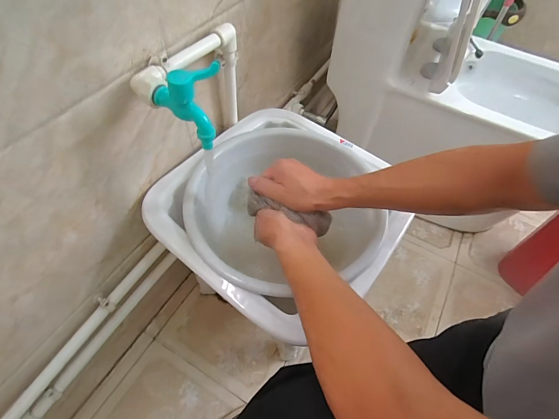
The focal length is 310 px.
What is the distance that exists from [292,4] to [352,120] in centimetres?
31.4

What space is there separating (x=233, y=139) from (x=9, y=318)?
1.442 ft

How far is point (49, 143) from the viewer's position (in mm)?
368

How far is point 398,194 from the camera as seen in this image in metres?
0.425

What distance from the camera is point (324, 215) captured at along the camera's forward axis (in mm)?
488

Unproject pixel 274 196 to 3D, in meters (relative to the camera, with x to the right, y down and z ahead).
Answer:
(-0.007, -0.019, 0.462)

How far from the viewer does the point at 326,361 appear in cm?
27.6

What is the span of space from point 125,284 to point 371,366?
1.599 feet

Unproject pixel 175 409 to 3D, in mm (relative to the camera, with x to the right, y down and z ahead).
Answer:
(-227, 435, 685)

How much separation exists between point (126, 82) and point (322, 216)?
12.97 inches

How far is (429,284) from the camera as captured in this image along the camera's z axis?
890 mm

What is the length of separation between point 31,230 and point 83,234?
0.083 meters

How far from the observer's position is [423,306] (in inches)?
33.63

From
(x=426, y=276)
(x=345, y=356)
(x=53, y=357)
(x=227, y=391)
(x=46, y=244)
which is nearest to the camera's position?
(x=345, y=356)

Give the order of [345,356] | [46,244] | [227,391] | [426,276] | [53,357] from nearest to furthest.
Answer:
[345,356]
[46,244]
[53,357]
[227,391]
[426,276]

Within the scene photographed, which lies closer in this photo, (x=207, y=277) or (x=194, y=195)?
(x=207, y=277)

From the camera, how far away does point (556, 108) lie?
2.772 feet

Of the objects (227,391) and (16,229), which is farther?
(227,391)

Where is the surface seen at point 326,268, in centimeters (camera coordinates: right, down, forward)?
(5.8, 7.3, 38.8)

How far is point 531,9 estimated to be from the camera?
145.6cm

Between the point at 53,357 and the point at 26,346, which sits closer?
the point at 26,346

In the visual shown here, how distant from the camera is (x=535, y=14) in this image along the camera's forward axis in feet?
4.808

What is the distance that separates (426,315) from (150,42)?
2.846 ft
